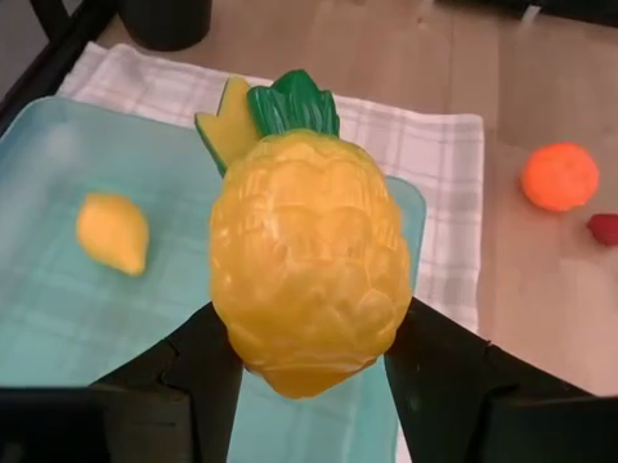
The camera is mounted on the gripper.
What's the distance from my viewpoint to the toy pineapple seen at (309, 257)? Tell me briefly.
Roughly 2.5 inches.
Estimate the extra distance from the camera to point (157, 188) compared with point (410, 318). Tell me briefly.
It's 8.5 inches farther away.
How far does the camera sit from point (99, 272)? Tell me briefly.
10.6 inches, roughly.
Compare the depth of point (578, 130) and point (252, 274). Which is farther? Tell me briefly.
My answer is point (578, 130).
